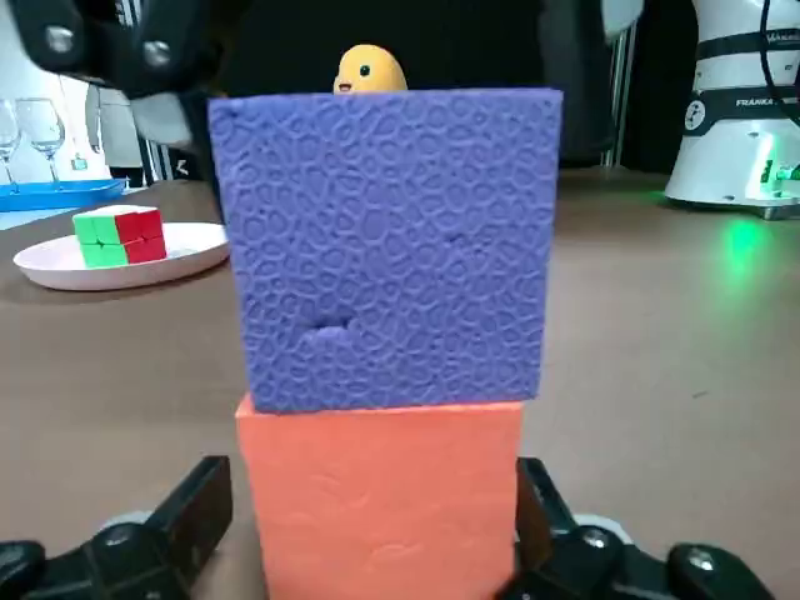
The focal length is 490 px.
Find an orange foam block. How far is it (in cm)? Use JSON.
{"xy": [381, 500], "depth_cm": 10.9}
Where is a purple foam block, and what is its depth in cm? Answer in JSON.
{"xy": [394, 244], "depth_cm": 8.9}
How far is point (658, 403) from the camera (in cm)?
21.6
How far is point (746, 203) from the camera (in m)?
0.611
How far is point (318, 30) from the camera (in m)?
1.134
